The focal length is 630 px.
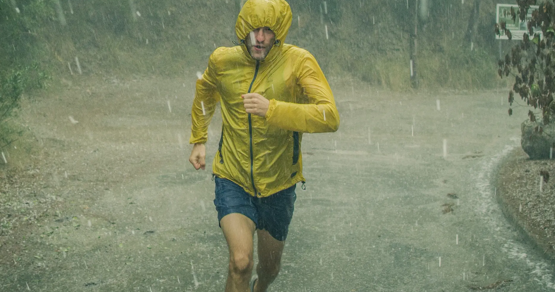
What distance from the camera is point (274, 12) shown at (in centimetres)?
368

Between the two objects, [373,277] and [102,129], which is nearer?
[373,277]

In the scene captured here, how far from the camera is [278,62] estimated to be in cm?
377

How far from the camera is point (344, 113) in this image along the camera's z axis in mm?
17265

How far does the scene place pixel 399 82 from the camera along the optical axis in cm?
2231

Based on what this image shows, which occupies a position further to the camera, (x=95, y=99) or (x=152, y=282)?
(x=95, y=99)

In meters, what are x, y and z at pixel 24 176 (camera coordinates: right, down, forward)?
(-3.53, 0.43, 8.71)

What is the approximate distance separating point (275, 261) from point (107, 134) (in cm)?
987

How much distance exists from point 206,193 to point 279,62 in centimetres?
468

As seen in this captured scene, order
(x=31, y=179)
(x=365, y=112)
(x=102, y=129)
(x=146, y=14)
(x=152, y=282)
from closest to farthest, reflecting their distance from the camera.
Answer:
(x=152, y=282) < (x=31, y=179) < (x=102, y=129) < (x=365, y=112) < (x=146, y=14)

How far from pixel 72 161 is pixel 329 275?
619 centimetres

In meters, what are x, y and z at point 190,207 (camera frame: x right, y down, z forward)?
(-1.04, 0.74, 7.51)

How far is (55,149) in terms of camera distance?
11.0 meters

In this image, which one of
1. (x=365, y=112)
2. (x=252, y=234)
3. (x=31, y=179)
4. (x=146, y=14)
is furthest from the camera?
(x=146, y=14)

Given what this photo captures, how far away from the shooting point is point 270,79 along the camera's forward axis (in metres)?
3.72

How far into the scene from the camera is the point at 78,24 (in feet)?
76.8

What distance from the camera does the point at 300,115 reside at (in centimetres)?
348

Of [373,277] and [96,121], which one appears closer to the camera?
[373,277]

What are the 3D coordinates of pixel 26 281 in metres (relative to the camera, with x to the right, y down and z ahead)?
(-2.07, 1.12, 5.19)

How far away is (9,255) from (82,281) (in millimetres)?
1040

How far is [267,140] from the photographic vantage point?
12.4 ft

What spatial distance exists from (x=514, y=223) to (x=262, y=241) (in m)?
3.86

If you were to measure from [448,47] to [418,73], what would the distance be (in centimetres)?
297
